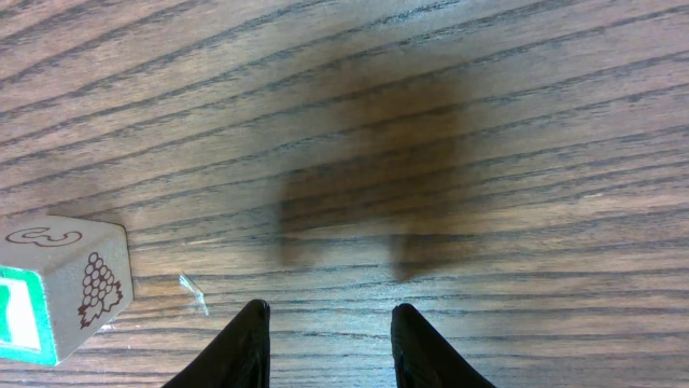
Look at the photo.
How far is pixel 415,280 from where the picture was taken?
[A] 8 cm [B] 11 cm [C] 21 cm [D] 15 cm
[B] 11 cm
From the camera's point of view, which is nearer: pixel 347,38 or pixel 191,330?
[A] pixel 191,330 [B] pixel 347,38
[B] pixel 347,38
what depth is pixel 328,215 at
[A] 26 cm [B] 10 cm [C] 17 cm [D] 42 cm
[B] 10 cm
depth of pixel 564,209
[A] 38 cm [B] 10 cm [C] 75 cm [D] 19 cm
[B] 10 cm
the camera and pixel 90,296 more than 4.7 cm apart?
[A] Yes [B] No
[A] Yes
What distance separates pixel 191,330 from pixel 564,209?
[A] 32 cm [B] 20 cm [C] 13 cm
[C] 13 cm
Checking: how far is pixel 60,215 from my camera right now?
[A] 12 cm [B] 23 cm
[A] 12 cm
